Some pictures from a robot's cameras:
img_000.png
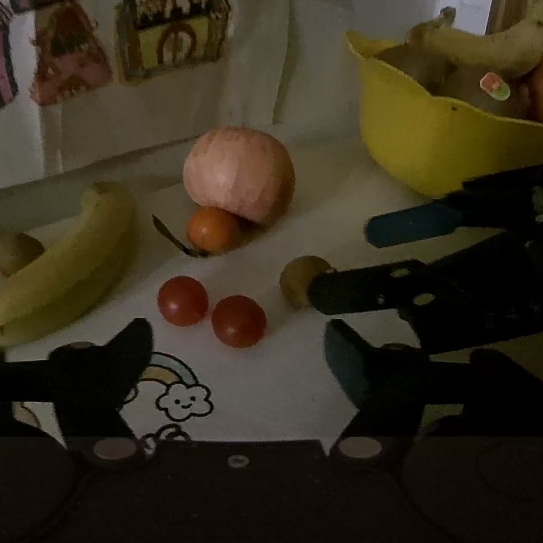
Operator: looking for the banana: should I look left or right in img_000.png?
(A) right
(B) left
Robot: B
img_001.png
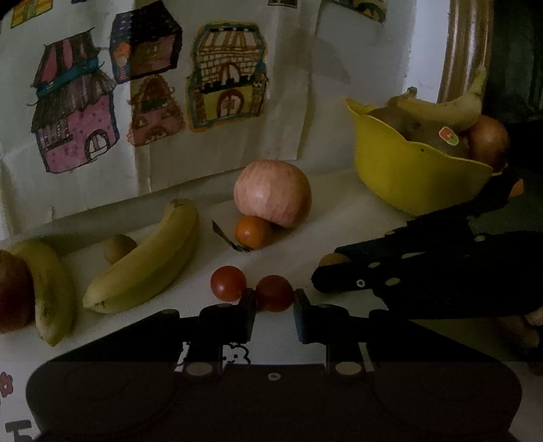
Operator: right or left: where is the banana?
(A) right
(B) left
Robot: B
